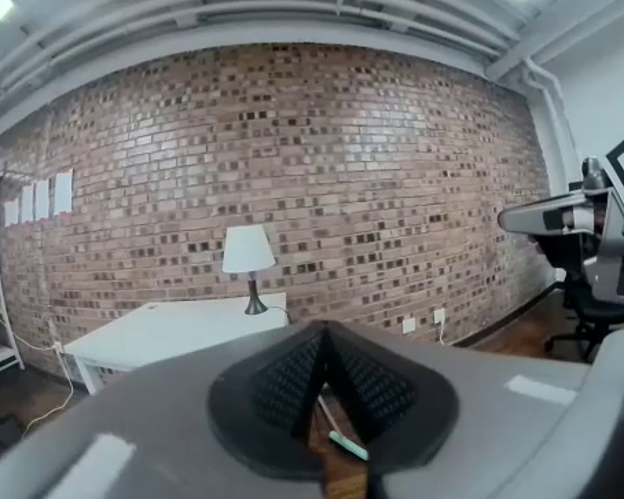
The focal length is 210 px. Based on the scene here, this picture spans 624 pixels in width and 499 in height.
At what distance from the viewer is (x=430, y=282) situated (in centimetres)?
127.0

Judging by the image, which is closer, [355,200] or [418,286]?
[355,200]

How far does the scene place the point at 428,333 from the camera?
1297 millimetres

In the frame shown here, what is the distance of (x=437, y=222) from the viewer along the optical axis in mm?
1245

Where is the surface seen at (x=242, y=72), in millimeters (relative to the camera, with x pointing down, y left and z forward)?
(-1099, 457, 988)

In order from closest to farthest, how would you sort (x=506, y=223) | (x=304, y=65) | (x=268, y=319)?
(x=506, y=223), (x=268, y=319), (x=304, y=65)

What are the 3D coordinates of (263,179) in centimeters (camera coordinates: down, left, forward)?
(-37.9, 27.1, 107.3)

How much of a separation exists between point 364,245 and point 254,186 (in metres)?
0.708

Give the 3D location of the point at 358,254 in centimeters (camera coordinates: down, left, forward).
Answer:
(3.5, -26.5, 118.3)

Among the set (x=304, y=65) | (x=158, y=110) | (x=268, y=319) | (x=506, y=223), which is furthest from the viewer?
(x=304, y=65)

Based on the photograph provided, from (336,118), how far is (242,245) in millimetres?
936

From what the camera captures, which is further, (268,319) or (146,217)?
(146,217)

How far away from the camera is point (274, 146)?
1.062 m

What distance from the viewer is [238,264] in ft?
2.495

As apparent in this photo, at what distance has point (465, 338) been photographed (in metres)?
1.346

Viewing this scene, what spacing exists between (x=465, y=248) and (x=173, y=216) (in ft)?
6.254

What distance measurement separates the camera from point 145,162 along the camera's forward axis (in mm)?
966

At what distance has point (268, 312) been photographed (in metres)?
0.854

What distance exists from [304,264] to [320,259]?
9.6 centimetres

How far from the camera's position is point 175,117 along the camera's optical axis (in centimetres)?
96.3

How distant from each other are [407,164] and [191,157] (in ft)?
4.333

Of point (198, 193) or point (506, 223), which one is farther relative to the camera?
point (198, 193)

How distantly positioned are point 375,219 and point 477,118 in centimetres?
139.3
